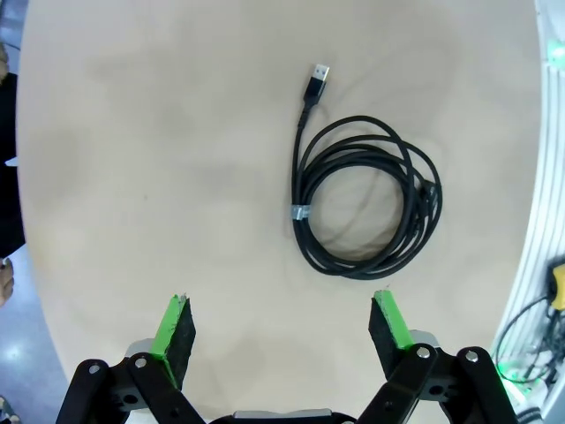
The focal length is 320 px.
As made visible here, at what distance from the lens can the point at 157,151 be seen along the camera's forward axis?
0.28m

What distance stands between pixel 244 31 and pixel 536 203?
0.54 m

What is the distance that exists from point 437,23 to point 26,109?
447 mm

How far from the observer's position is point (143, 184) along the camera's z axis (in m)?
0.29

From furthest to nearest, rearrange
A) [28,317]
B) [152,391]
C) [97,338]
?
1. [28,317]
2. [97,338]
3. [152,391]

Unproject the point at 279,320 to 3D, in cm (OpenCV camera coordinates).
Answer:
(-0.2, 10.7, 32.4)

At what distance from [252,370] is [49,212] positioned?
29.6 centimetres

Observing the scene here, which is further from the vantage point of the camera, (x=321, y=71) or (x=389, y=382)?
(x=321, y=71)

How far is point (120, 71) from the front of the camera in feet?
0.85

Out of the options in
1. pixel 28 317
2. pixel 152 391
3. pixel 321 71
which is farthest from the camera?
pixel 28 317

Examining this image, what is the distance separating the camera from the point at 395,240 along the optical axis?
0.29 meters

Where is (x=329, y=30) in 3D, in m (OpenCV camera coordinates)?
(0.044, -0.168, 0.251)

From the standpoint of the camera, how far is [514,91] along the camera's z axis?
25.8 cm

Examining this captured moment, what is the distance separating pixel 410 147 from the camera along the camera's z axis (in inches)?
10.72

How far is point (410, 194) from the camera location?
27.1 centimetres

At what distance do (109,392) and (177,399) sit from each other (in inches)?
1.16

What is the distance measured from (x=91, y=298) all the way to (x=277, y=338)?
0.729 feet

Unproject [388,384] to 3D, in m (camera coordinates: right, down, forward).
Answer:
(0.031, 0.048, 0.081)

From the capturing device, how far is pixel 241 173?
286 millimetres

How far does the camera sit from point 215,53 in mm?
258

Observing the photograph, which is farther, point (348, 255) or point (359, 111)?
point (348, 255)

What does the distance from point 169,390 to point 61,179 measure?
305 mm
